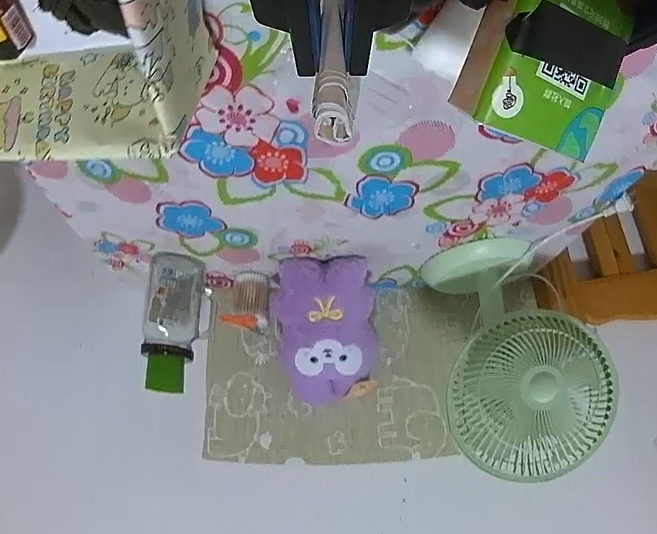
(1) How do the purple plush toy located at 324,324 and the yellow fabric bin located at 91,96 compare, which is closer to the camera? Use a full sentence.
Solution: Looking at the purple plush toy located at 324,324 and the yellow fabric bin located at 91,96, what sits nearer the lens is the yellow fabric bin.
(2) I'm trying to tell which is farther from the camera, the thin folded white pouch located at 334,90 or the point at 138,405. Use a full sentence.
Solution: Depth comparison of the thin folded white pouch located at 334,90 and the point at 138,405: the farther is the point at 138,405.
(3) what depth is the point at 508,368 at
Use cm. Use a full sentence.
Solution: The photo places the point at 508,368 at a depth of 46.3 cm.
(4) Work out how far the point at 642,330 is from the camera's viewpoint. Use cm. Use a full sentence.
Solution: Relative to the camera, the point at 642,330 sits at a depth of 69.4 cm.
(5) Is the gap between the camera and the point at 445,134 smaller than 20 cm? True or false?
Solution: False.
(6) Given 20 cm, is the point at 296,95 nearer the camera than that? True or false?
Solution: False.
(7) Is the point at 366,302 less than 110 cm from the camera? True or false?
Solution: True.
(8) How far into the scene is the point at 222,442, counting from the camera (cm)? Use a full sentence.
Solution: From the viewpoint of this photo, the point at 222,442 is 62.6 cm away.
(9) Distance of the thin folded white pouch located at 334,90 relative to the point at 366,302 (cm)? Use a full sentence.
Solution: The vector from the point at 366,302 to the thin folded white pouch located at 334,90 has a length of 49.4 cm.
